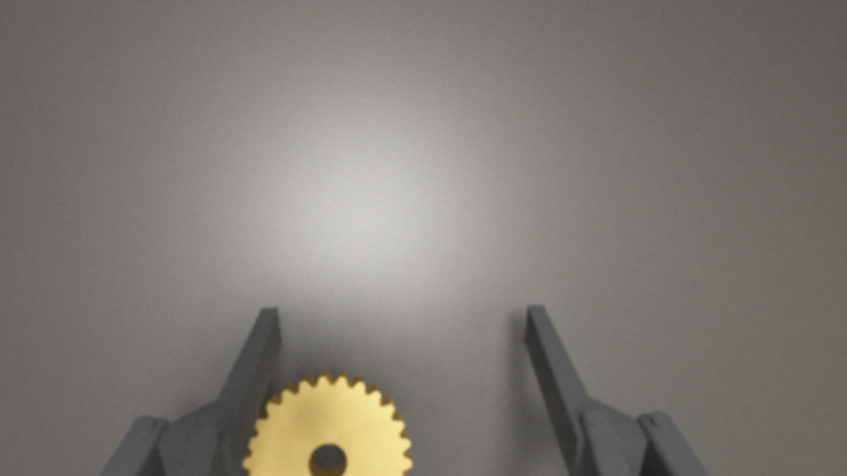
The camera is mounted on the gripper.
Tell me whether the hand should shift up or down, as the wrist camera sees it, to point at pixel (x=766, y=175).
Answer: Should be up.
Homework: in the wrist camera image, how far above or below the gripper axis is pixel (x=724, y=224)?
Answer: Looks like 1.4 cm up.
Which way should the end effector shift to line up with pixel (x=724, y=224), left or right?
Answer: Going by the photo, right.
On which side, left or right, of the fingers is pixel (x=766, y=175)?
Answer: Pretty sure it's right.
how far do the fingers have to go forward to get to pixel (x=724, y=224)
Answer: It's 4.4 cm.
